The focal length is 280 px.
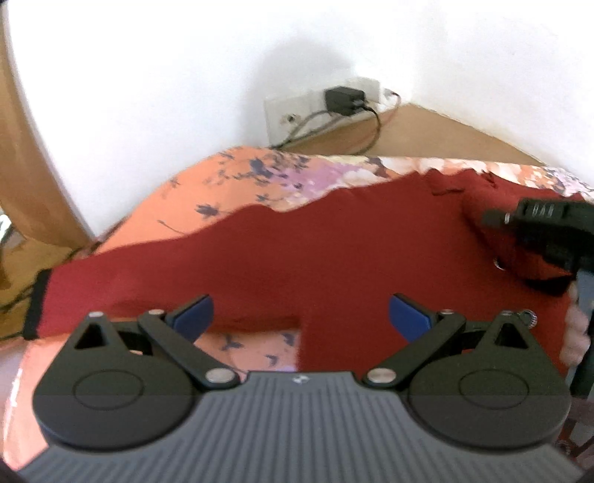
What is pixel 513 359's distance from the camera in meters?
0.053

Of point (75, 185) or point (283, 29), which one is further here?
point (283, 29)

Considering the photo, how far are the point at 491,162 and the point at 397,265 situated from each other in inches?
12.31

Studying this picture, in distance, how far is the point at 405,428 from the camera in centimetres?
4.1

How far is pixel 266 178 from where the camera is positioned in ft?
1.198

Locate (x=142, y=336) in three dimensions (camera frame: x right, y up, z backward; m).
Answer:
(-0.055, -0.037, -0.079)

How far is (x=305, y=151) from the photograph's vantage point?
1.509 ft

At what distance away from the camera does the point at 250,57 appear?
34.7 centimetres

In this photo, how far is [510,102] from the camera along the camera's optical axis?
0.407 meters

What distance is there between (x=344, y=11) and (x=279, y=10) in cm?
13.8

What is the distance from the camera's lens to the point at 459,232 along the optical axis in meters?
0.272

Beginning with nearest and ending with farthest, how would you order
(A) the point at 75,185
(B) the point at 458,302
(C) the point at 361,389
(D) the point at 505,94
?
(C) the point at 361,389, (B) the point at 458,302, (A) the point at 75,185, (D) the point at 505,94

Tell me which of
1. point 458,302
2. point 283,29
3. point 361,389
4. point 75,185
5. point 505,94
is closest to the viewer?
point 361,389

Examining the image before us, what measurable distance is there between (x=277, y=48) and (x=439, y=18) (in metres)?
0.396

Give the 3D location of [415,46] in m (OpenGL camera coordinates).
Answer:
(0.276, 0.439, -0.516)

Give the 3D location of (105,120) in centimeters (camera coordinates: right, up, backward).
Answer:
(-25.0, 13.9, -26.6)

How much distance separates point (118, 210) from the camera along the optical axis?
0.337 metres

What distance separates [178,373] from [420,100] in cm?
73.1

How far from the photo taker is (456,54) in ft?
1.465

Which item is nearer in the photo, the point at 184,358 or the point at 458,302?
the point at 184,358

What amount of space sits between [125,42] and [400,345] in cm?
43.5

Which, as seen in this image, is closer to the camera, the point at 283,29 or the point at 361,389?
the point at 361,389

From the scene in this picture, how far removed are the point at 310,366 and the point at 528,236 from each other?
19.9cm
